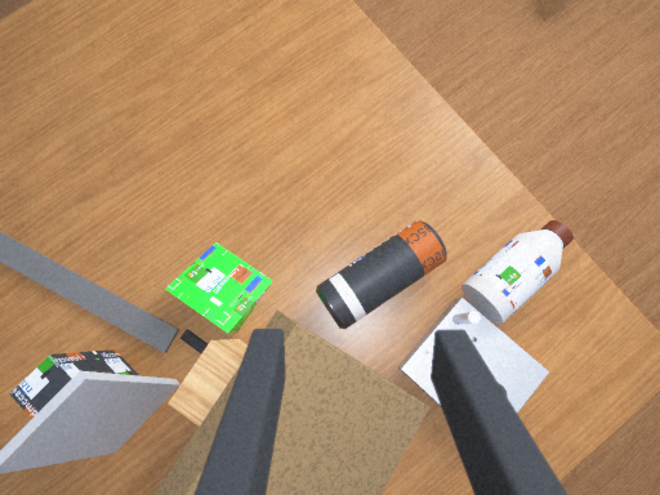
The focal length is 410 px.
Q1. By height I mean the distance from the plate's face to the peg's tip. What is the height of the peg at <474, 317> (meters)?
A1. 0.052 meters

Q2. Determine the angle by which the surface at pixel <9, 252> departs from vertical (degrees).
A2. 90°

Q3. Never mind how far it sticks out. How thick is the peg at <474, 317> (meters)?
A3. 0.011 meters

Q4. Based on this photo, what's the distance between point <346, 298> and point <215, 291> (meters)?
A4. 0.139 meters

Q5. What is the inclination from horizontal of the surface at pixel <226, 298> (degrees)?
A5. 29°

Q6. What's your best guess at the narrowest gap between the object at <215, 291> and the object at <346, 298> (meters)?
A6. 0.055 meters

